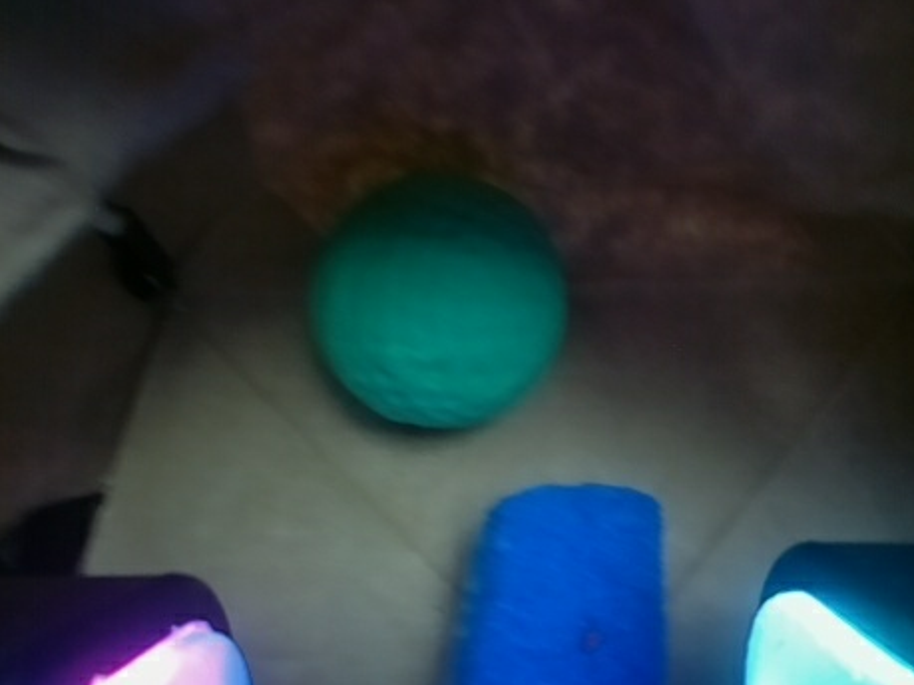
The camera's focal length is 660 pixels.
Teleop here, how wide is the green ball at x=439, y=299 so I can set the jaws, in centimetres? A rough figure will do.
4 cm
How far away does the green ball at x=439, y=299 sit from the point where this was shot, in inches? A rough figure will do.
4 in
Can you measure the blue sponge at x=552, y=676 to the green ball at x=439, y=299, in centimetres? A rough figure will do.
5 cm
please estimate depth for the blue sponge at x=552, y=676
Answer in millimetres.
77 mm
